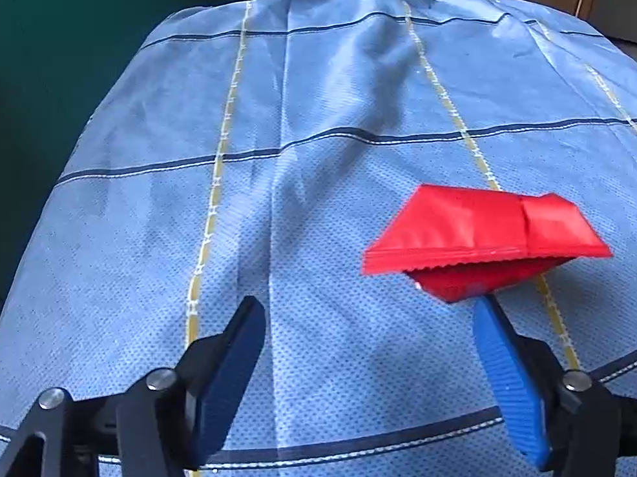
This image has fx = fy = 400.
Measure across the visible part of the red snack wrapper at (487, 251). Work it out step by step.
Real size ≈ 3.1 cm
Edge pixels: (484, 293), (492, 190)
Size in the image = √((492 − 484)² + (293 − 190)²) = 103 px
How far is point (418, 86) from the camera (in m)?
0.28
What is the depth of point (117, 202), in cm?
19.4
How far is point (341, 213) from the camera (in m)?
0.19
